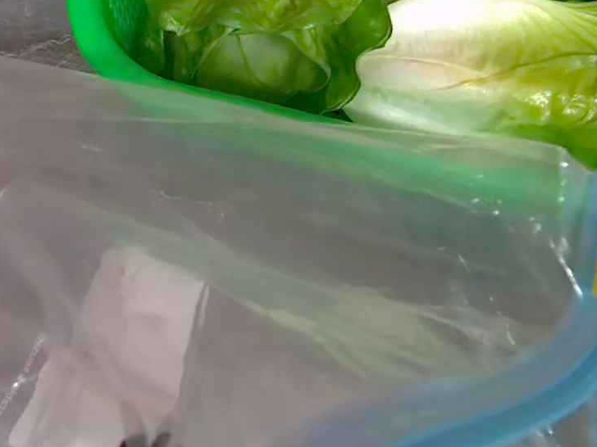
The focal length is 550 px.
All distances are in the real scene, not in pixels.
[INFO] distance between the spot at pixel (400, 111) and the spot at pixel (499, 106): 1.8 in
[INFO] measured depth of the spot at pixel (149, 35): 11.4 in
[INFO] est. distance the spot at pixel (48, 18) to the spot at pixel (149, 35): 3.9 in
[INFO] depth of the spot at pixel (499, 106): 12.2 in
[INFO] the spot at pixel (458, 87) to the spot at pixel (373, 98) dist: 1.7 in
